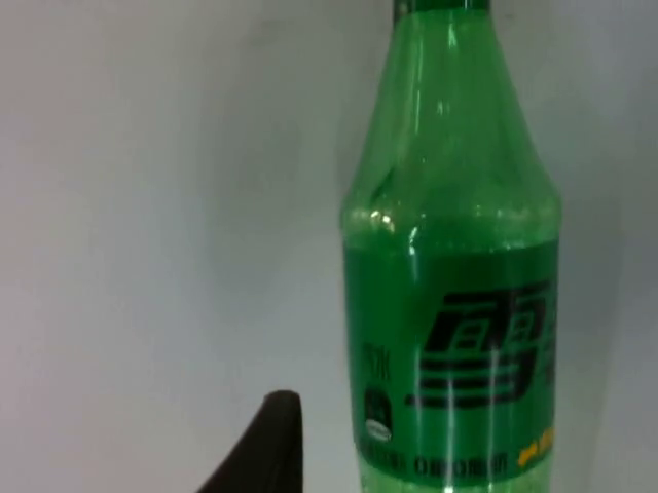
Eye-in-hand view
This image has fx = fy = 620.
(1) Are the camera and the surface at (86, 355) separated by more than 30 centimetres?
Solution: no
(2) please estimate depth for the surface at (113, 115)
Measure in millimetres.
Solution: 209 millimetres
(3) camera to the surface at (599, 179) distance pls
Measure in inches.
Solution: 8.1 inches
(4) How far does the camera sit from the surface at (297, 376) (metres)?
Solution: 0.220 metres
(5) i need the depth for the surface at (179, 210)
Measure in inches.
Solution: 8.4 inches
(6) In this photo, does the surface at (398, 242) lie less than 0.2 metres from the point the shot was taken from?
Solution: yes
